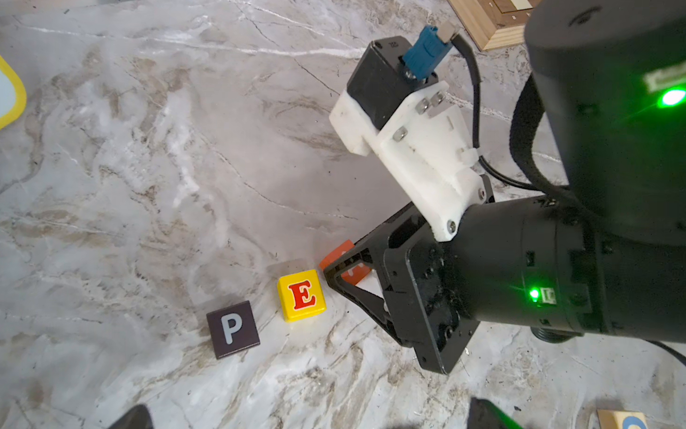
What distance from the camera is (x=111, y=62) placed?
268mm

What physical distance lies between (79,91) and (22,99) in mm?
45

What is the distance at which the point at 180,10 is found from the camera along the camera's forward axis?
311 millimetres

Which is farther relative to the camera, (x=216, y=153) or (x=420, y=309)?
(x=216, y=153)

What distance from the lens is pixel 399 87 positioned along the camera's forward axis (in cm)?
15.2

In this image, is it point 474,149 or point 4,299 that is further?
point 4,299

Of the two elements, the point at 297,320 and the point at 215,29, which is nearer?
the point at 297,320

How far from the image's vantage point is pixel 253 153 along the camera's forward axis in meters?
0.27

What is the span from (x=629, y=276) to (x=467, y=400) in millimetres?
176

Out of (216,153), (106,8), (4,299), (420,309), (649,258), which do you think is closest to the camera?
(649,258)

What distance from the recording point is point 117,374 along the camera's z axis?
184 millimetres

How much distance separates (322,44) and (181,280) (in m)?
0.27

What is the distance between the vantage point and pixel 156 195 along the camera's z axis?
23.5 centimetres

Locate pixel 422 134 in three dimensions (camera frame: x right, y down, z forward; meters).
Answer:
(0.038, -0.036, 0.164)

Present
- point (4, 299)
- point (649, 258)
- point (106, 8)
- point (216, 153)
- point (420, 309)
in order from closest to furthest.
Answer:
point (649, 258), point (420, 309), point (4, 299), point (216, 153), point (106, 8)

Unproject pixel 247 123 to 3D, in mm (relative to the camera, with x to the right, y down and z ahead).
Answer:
(-88, -75, 284)

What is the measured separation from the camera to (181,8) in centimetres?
31.2

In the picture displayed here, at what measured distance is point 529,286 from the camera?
0.13 m

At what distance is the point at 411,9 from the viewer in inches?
16.15

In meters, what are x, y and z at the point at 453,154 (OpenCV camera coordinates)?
(0.052, -0.026, 0.160)

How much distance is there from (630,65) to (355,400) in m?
0.22

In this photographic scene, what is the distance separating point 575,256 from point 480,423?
0.237 feet

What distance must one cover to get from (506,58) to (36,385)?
1.760 feet
